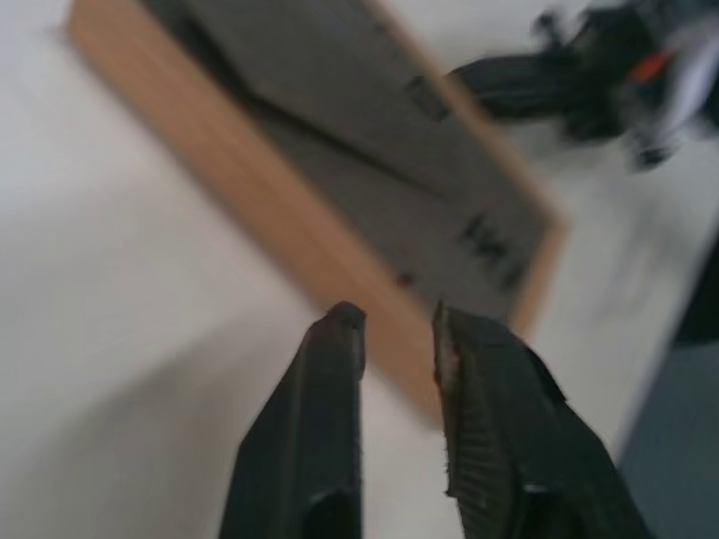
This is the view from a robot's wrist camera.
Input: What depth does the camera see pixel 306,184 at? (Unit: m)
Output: Looks like 0.167 metres.
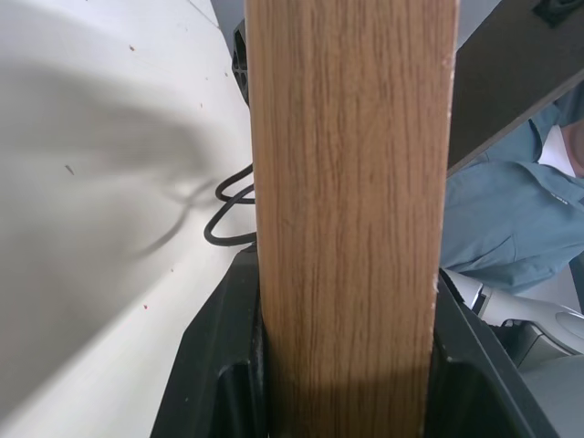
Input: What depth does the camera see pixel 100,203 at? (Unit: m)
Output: Looks like 0.218 metres.
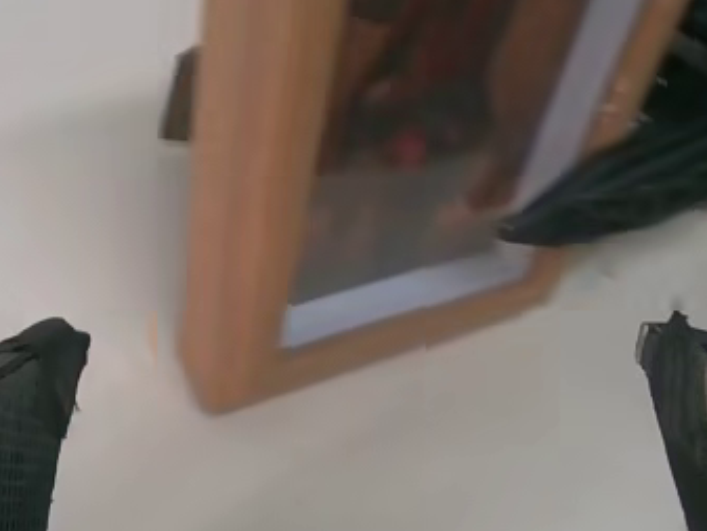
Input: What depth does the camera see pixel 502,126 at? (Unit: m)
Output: Looks like 0.205 metres.
